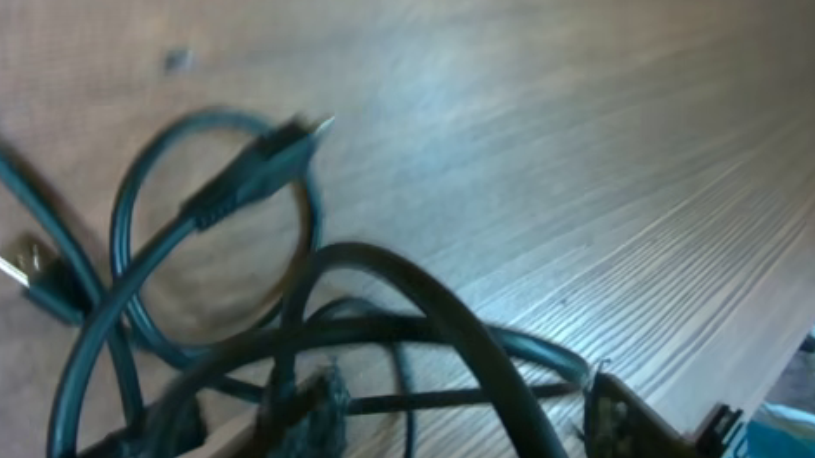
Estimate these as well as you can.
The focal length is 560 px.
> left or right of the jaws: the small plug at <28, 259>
I'm going with left.
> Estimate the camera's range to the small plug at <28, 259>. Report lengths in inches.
I'd say 6.9 inches.
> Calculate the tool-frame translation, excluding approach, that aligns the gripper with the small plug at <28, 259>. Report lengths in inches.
Go 5.5 inches to the left and 0.9 inches down.
